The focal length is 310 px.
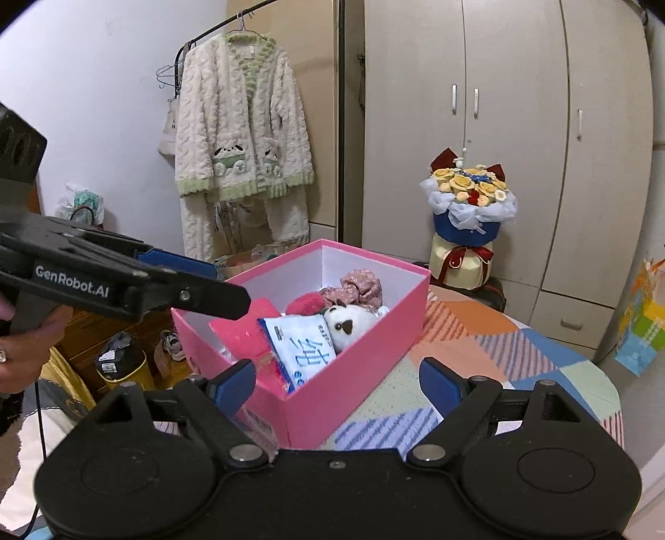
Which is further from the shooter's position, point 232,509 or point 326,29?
point 326,29

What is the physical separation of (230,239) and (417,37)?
133.3cm

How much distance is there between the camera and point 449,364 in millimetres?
410

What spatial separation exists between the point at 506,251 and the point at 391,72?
730 millimetres

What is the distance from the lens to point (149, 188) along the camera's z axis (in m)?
1.281

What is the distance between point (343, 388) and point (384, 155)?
92.5 cm

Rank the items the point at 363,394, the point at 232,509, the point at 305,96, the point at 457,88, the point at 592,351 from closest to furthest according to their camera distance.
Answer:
the point at 232,509, the point at 363,394, the point at 457,88, the point at 592,351, the point at 305,96

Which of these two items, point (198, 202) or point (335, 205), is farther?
point (335, 205)

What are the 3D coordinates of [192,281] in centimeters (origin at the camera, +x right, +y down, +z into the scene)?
(-6.7, -0.5, 13.4)

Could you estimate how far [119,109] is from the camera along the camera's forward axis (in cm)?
97.0

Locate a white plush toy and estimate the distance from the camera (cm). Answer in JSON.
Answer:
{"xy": [351, 322], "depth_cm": 38.2}

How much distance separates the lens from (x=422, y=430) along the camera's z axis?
316 mm

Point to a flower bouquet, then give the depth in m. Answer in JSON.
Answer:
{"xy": [468, 216], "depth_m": 0.701}

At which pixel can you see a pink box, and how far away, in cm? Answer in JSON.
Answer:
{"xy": [366, 374], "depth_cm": 32.9}

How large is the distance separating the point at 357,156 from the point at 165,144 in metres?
0.943

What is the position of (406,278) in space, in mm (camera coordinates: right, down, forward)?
(102, -21, 442)

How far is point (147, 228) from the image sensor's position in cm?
134.2

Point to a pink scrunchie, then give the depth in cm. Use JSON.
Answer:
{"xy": [362, 285], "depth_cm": 46.1}

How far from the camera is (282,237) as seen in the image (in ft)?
4.452

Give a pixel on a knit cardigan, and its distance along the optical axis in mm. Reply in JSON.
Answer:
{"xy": [243, 137], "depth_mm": 944}

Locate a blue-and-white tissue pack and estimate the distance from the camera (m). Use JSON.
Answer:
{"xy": [301, 347], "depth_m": 0.334}

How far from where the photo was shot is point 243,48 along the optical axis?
0.820 m

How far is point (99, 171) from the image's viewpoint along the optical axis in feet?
3.356
